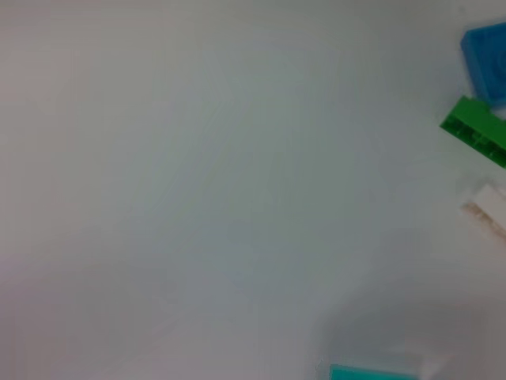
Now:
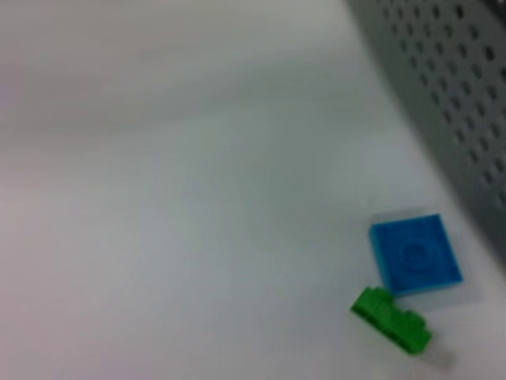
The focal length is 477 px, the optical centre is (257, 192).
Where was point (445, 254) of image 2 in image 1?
out of view
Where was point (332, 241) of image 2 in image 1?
[419, 56]
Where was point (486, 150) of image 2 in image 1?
out of view
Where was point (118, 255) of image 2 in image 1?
[193, 85]
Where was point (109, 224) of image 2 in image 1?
[180, 54]
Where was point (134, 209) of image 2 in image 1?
[204, 37]
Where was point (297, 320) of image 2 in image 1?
[383, 138]
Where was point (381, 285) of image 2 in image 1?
[475, 95]
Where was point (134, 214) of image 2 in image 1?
[205, 42]
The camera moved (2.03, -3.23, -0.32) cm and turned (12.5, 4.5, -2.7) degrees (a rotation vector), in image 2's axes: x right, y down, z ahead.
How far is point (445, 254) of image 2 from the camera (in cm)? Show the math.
In image 1: out of view, so can't triangulate
Depth ≈ 21.6 cm
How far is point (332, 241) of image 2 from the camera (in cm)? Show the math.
In image 1: (419, 56)
Lens distortion: small
Corrected for the turn = (419, 56) rotated by (-12.5, -4.5, 2.7) degrees = (377, 172)
Parallax in y = 172 - 241 = -69 px
Pixels from centre = 172 - 192 = -20 px
Depth = (focal length · move down - pixels from centre · move ahead) / parallax = (477 · (-3.23) - (-20) · (-0.32)) / (-69) = (-1540.71 - 6.4) / (-69) = -1547.11 / (-69) = 22.4 cm
